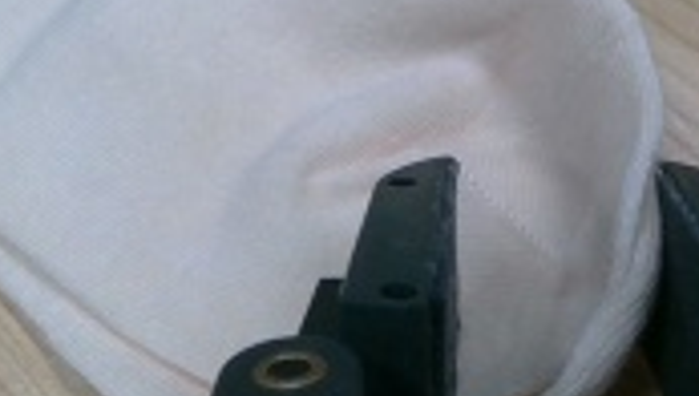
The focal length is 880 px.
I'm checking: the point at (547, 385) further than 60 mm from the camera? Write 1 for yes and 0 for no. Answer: 1
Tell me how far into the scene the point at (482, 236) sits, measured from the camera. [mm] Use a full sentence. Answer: The distance between the camera and the point at (482, 236) comes out to 98 mm.
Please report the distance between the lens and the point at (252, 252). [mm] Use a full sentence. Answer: The estimated depth of the point at (252, 252) from the camera is 104 mm.
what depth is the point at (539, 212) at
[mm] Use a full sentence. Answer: From where the picture was taken, the point at (539, 212) is about 98 mm away.
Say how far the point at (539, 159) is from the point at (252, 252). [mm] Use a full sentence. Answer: Between the point at (539, 159) and the point at (252, 252), the distance is 35 mm.
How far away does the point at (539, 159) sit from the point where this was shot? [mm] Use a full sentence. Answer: From where the picture was taken, the point at (539, 159) is about 102 mm away.
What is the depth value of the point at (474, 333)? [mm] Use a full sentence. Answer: Looking through the camera, the point at (474, 333) is about 93 mm away.
